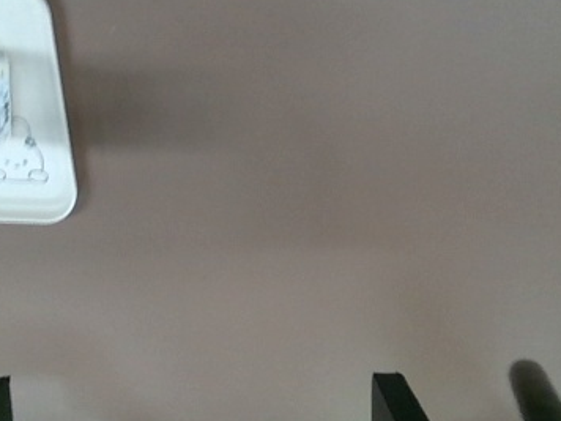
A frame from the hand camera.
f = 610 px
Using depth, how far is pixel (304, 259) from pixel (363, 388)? Approximately 6.4 in.
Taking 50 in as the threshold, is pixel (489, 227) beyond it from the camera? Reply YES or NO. NO.
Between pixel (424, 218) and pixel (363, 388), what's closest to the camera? Pixel (424, 218).
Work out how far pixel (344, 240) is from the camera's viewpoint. Approximately 21.5 in.
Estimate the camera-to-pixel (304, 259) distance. Approximately 22.0 in.
